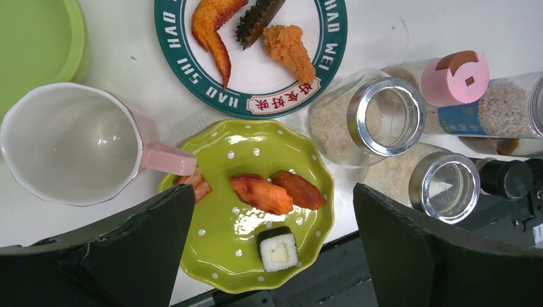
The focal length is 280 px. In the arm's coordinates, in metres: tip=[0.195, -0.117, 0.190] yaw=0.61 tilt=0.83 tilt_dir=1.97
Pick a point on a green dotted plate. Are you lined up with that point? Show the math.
Green dotted plate: pixel (242, 147)
Going straight down, the gripper lands at: (240, 161)
Gap right in the picture ≈ 0.001 m
Gap up in the picture ≈ 0.016 m
Picture right, in the arm's axes = (cos(yaw), sin(yaw)) = (cos(0.61), sin(0.61)) = (0.820, 0.573)
Picture up, in the arm's axes = (-sin(yaw), cos(yaw)) = (-0.573, 0.820)
Move = gap right * picture right + gap up * picture up = 0.001 * (0.820, 0.573) + 0.016 * (-0.573, 0.820) = (-0.008, 0.014) m
Goal = tip + move = (0.195, -0.117) + (-0.008, 0.014) = (0.187, -0.103) m
Distance to move = sqrt((-0.008)^2 + 0.014^2) = 0.016 m
Lined up (within 0.02 m)? 0.016 < 0.02, so yes
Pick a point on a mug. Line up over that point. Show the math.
Mug: pixel (80, 144)
Going straight down, the gripper lands at: (240, 161)
Gap right in the picture ≈ -0.150 m
Gap up in the picture ≈ 0.021 m
Picture right, in the arm's axes = (cos(yaw), sin(yaw)) = (cos(0.61), sin(0.61)) = (0.820, 0.573)
Picture up, in the arm's axes = (-sin(yaw), cos(yaw)) = (-0.573, 0.820)
Move = gap right * picture right + gap up * picture up = -0.150 * (0.820, 0.573) + 0.021 * (-0.573, 0.820) = (-0.135, -0.069) m
Goal = tip + move = (0.195, -0.117) + (-0.135, -0.069) = (0.060, -0.186) m
Distance to move = sqrt((-0.135)^2 + (-0.069)^2) = 0.152 m
Lined up already (within 0.02 m)? 0.152 >= 0.02, so no
